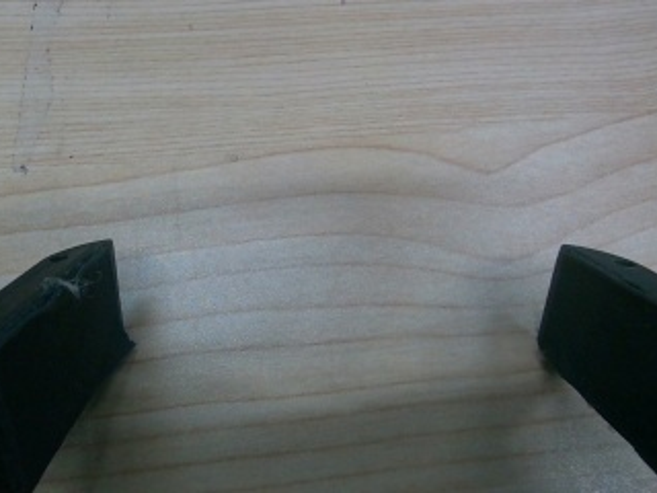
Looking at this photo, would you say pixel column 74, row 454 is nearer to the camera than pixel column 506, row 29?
Yes
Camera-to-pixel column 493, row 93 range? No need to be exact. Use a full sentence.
From the lens, pixel column 493, row 93 is about 0.13 m away.
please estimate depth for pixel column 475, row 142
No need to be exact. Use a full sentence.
Pixel column 475, row 142 appears at a camera distance of 0.12 m.
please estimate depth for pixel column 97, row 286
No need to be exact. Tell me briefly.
The depth at pixel column 97, row 286 is 0.07 m.
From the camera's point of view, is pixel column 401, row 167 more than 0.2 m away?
No
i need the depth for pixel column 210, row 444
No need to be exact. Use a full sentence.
Along the camera's viewing axis, pixel column 210, row 444 is 0.09 m out.
